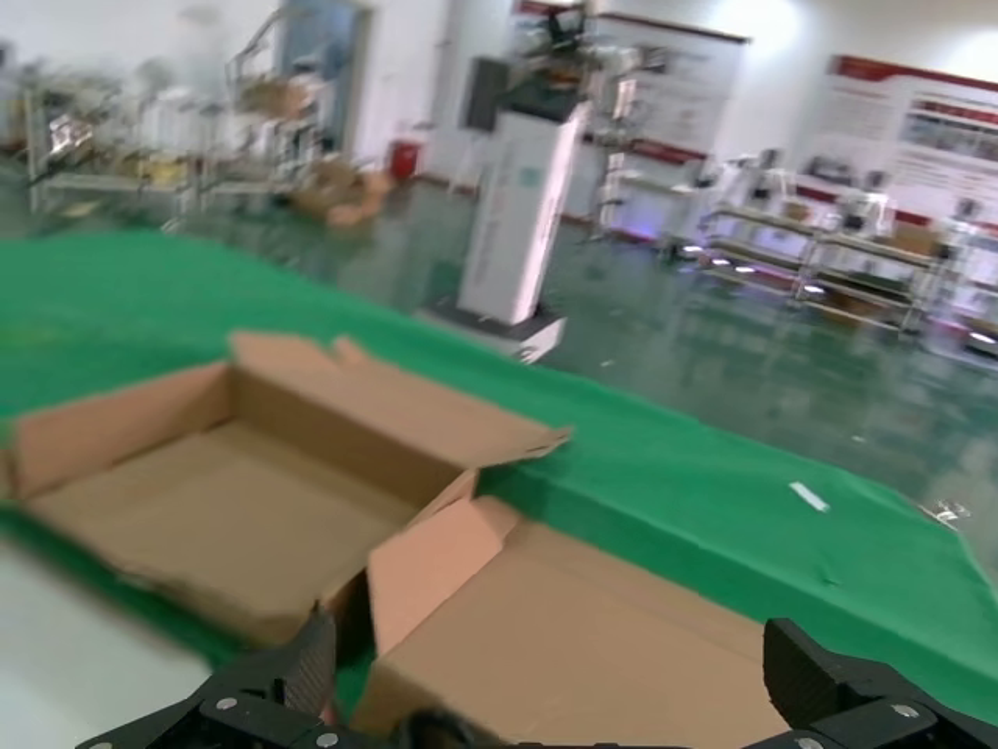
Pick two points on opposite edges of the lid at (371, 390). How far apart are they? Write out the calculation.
Physical size ≈ 30.3 cm
Edges: (235, 335), (534, 457)
Size in the image = √((534 − 235)² + (457 − 335)²) = 323 px
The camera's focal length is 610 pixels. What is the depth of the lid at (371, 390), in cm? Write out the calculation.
Distance from the camera = focal length × physical size ÷ size in the image = 610 × 30.3 ÷ 323 = 57.2 cm
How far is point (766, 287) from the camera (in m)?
5.154
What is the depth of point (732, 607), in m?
0.464
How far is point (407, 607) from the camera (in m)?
0.338
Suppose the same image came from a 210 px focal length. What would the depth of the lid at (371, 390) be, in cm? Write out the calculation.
Distance from the camera = focal length × physical size ÷ size in the image = 210 × 30.3 ÷ 323 = 19.7 cm
